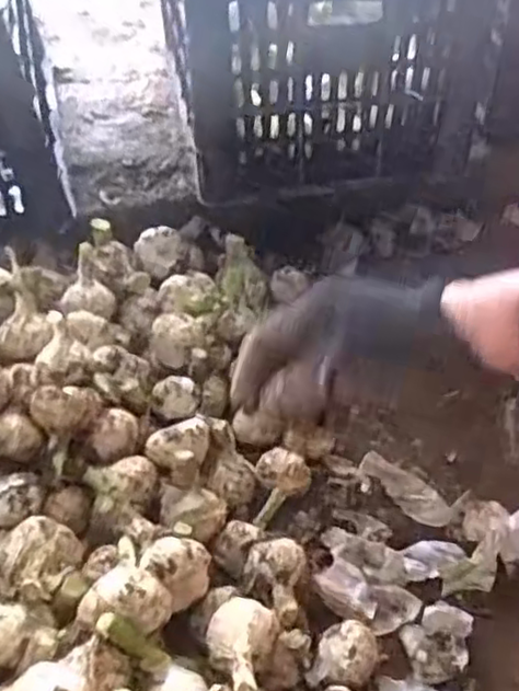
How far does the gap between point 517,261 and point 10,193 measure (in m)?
0.603

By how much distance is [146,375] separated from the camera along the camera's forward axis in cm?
68.9

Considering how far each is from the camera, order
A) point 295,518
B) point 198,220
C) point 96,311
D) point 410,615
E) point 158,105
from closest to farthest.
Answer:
point 410,615 < point 295,518 < point 96,311 < point 198,220 < point 158,105

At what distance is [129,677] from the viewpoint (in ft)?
1.549

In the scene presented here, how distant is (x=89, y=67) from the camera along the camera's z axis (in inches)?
40.36

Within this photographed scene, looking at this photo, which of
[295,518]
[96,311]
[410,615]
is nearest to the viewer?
[410,615]

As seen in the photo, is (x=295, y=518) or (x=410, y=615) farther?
(x=295, y=518)

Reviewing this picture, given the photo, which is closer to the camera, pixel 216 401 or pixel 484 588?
pixel 484 588

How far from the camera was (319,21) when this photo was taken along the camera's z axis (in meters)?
0.657

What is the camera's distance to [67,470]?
57.1cm

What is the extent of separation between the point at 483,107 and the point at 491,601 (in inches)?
21.46

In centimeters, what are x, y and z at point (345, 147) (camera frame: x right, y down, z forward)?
(9.2, -20.7, 75.6)

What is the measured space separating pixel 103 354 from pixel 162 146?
0.320 meters

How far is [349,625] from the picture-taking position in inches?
20.61

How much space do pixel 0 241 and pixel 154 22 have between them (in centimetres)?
53.0

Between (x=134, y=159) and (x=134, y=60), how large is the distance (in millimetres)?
273

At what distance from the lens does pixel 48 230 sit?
767 mm

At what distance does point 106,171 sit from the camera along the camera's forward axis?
0.817 m

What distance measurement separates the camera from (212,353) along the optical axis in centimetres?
70.9

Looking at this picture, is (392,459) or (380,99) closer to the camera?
(392,459)

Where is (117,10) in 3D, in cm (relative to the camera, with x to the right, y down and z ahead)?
(-21.5, -52.2, 117.2)

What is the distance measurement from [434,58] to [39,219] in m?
0.425

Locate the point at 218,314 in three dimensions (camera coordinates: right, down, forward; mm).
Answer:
(-37, -30, 724)
